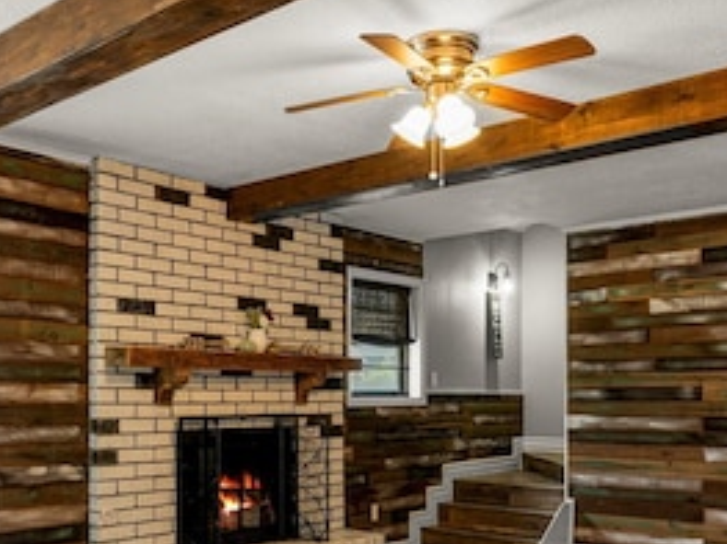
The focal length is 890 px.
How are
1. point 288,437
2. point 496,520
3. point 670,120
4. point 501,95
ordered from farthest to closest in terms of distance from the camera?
point 496,520 → point 288,437 → point 670,120 → point 501,95

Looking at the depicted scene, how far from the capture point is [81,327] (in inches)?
185

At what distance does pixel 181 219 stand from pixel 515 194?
7.08ft

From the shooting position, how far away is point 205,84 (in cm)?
379

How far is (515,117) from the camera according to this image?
4389mm

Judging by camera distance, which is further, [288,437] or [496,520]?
[496,520]

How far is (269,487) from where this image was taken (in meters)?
5.71

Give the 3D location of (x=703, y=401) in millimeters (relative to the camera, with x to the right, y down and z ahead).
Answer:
(2318, 932, 6435)

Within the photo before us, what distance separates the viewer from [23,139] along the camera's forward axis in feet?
14.4

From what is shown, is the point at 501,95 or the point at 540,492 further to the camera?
the point at 540,492

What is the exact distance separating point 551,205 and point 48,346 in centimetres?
355

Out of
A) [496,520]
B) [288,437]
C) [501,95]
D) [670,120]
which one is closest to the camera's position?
[501,95]

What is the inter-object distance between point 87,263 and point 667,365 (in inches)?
164

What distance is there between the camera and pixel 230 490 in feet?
17.9

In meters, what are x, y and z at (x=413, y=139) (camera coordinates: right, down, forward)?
(0.16, -0.47, 3.43)

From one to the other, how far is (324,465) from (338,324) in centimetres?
105

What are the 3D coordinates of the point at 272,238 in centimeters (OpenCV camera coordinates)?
(-63, -21, 598)

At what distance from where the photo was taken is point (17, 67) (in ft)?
10.2

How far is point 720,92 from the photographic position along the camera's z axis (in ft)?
12.6

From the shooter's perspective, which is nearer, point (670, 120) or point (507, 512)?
point (670, 120)

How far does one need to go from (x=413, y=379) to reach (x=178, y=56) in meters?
4.23

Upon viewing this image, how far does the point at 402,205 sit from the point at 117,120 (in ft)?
8.05

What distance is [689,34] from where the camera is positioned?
3.48 m
